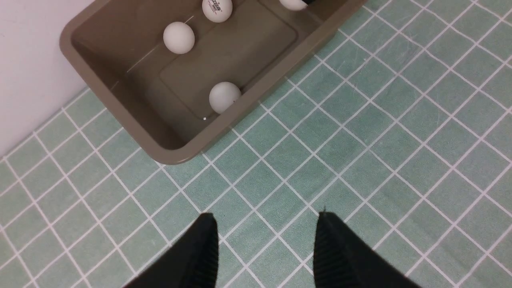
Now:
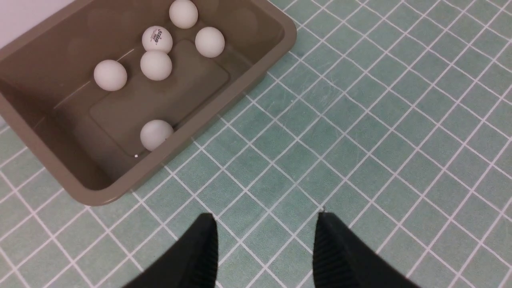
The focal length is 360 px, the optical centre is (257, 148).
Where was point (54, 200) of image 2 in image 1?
[130, 160]
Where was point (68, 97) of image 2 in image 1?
[139, 60]
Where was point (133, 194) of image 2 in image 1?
[202, 156]
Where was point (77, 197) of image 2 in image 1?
[153, 155]
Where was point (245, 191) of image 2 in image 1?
[313, 155]
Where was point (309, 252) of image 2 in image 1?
[382, 218]
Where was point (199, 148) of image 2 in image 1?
[266, 110]
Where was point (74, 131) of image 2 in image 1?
[146, 94]
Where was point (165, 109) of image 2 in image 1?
[232, 71]
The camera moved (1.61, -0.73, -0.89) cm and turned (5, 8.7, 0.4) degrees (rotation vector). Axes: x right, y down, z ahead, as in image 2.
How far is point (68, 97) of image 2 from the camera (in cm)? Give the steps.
Same point in image 1: (139, 60)
Lens distortion: small
Without the rotation = (139, 60) rotated by (-5, -8.7, -0.4) degrees = (77, 89)
Shift in x = 77 - 68 = 9 px, too small to triangulate
Estimated depth ~ 47.2 cm
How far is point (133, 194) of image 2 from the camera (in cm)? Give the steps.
Same point in image 1: (202, 156)
Lens distortion: small
Without the rotation = (202, 156) rotated by (-5, -8.7, -0.4) degrees = (144, 189)
Shift in x = 144 - 133 = 11 px
Pixels from centre = 144 - 257 = -113 px
Depth = (focal length * move right - pixels from centre * move ahead) / shift = (360 * 1.61 - (-113) * (-0.89)) / 11 = (579.6 - 100.57) / 11 = 479.03 / 11 = 43.5 cm
